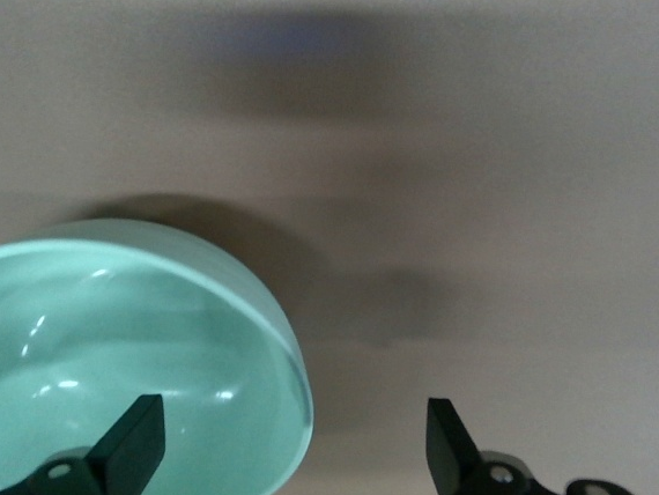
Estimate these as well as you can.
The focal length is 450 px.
1. In the actual world, the spot at pixel [298, 234] is how far from the spot at pixel [487, 230], in cm?
7.5 centimetres
2. Let me know the depth of the spot at pixel [10, 465]. Answer in cm.
17.1 centimetres
3. What's the distance to the spot at pixel [580, 382] from the camera position, in cm?
21.6 centimetres
4. Work out which of the spot at pixel [245, 27] and the spot at pixel [438, 244] is closer to the camera.
the spot at pixel [245, 27]
5. Looking at this photo, what's the depth of the spot at pixel [487, 230], in cm?
17.7 centimetres
6. How far off is the spot at pixel [247, 360] from whoever took this picture, in cm?
19.1 centimetres
7. distance camera the spot at pixel [298, 234]
Answer in cm.
17.8 centimetres
